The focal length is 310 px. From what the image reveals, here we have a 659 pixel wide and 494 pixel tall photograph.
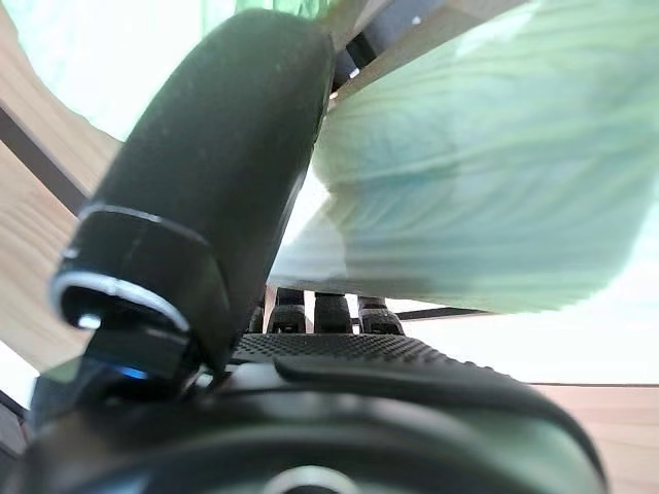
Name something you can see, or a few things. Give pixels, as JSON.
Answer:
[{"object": "pale green cabbage", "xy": [493, 186]}]

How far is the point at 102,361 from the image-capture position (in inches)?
1.90
